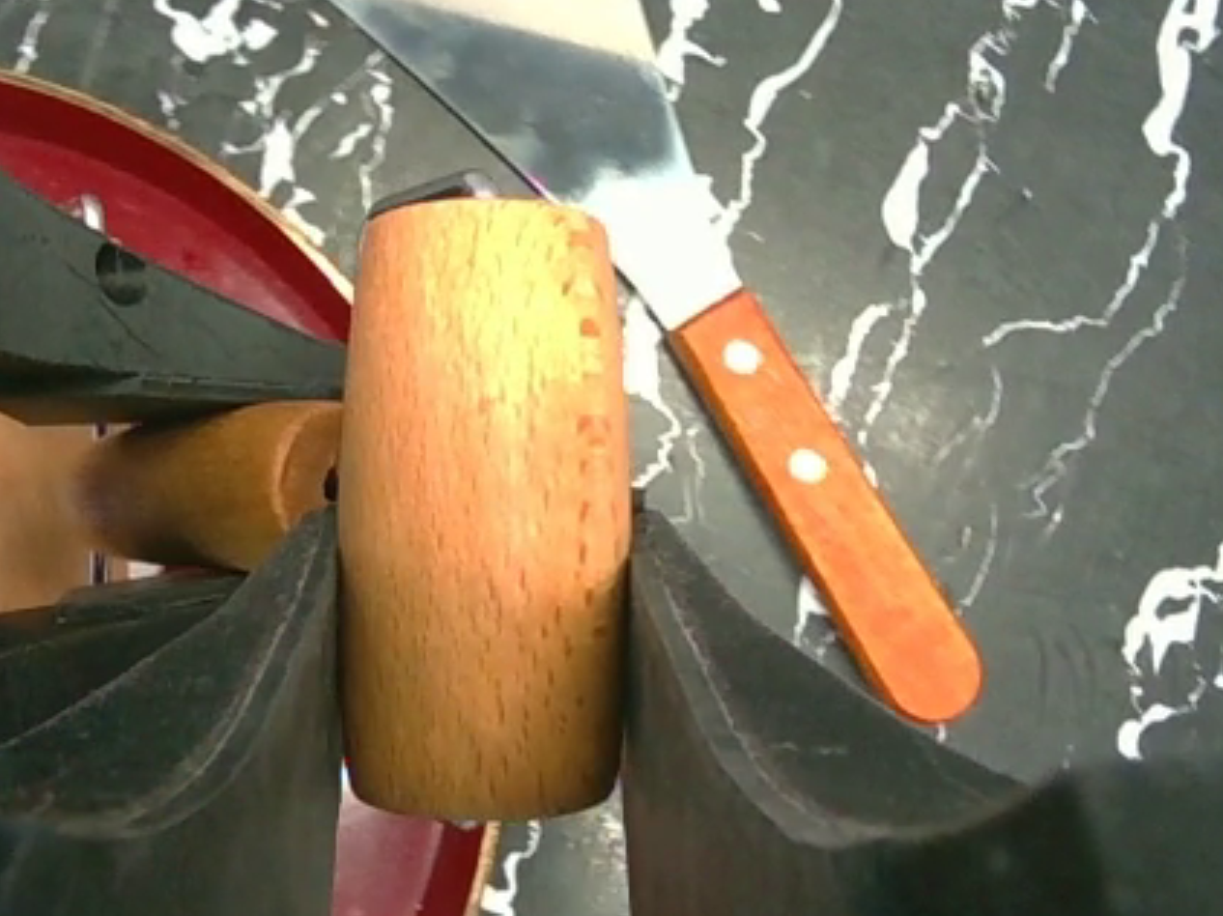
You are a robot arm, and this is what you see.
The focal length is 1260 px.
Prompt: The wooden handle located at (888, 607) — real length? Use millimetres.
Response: 113 mm

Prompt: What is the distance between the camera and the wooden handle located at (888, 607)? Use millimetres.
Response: 302 mm

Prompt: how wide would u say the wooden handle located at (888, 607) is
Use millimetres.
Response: 25 mm

